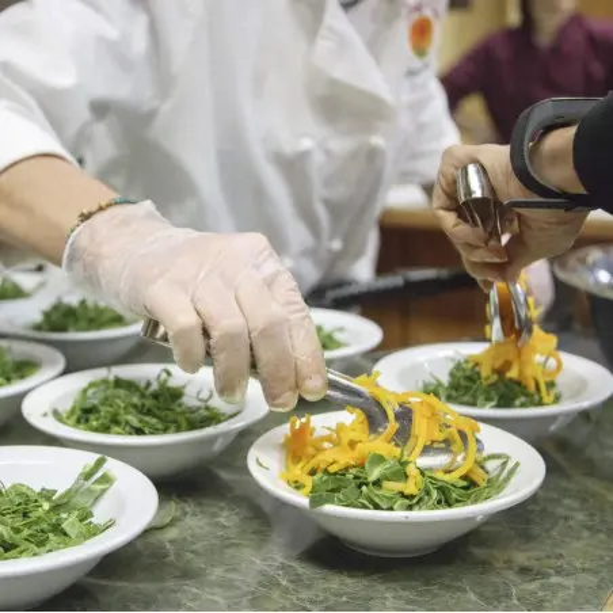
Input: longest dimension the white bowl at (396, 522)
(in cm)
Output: 15.4 cm
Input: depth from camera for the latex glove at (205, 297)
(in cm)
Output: 89.3 cm
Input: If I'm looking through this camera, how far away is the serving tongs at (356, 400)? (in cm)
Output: 92.8 cm
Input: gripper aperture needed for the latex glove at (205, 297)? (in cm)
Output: 8.7 cm
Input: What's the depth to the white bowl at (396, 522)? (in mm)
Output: 831 mm
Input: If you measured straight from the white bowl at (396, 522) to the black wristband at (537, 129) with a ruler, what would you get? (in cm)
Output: 27.9 cm
